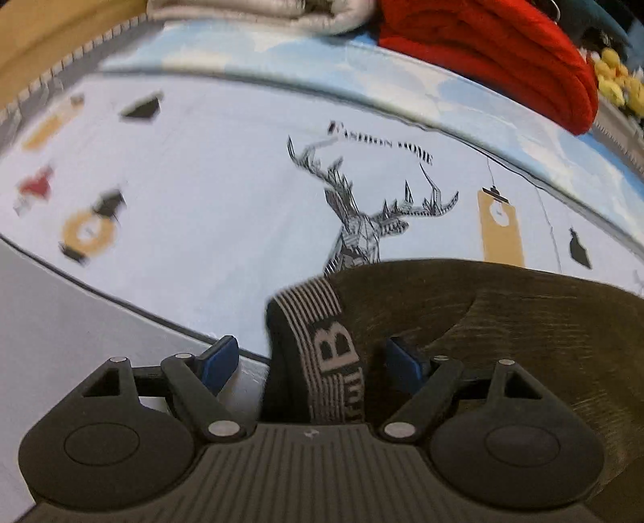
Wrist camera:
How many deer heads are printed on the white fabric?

There is one deer head printed on the white fabric.

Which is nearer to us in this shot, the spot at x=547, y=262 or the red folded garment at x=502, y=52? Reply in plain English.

Between the spot at x=547, y=262 and the red folded garment at x=502, y=52, the one closer to the camera is the spot at x=547, y=262.

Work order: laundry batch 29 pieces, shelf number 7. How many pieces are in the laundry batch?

The laundry batch has 29 pieces.

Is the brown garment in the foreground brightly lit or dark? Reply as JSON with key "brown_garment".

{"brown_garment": "dark"}

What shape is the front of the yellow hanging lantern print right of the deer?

Roughly rectangular

